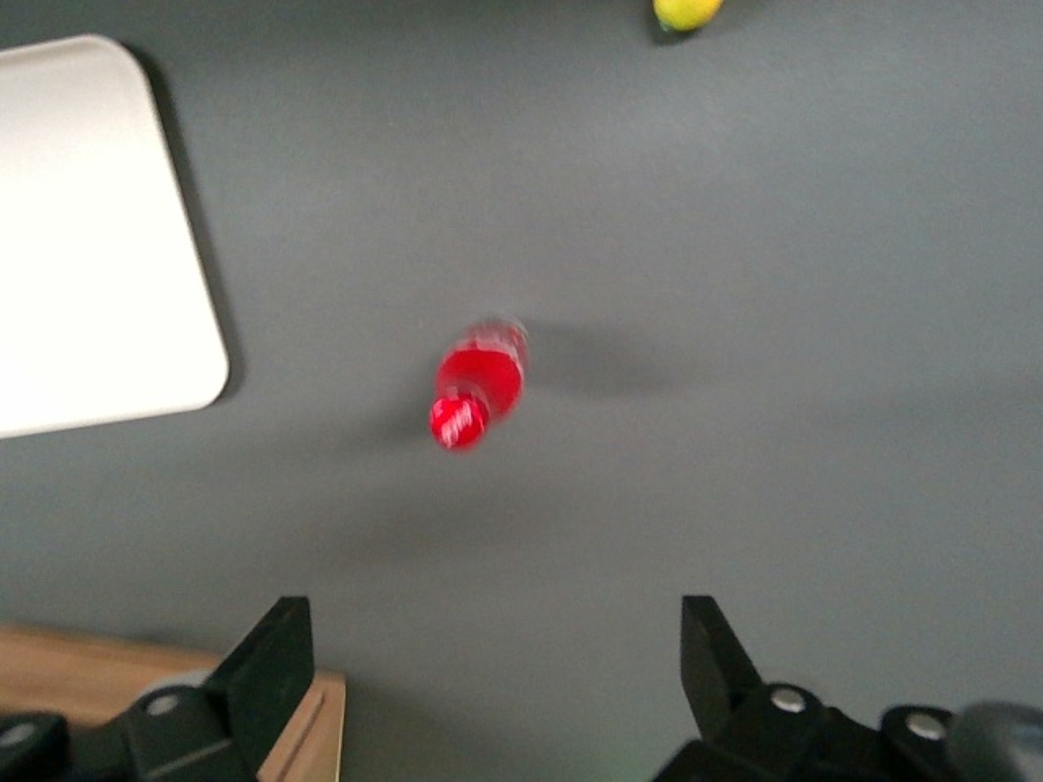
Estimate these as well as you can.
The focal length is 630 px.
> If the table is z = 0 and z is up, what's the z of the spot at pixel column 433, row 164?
Its height is 0 mm.
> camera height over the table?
The camera is at 459 mm.
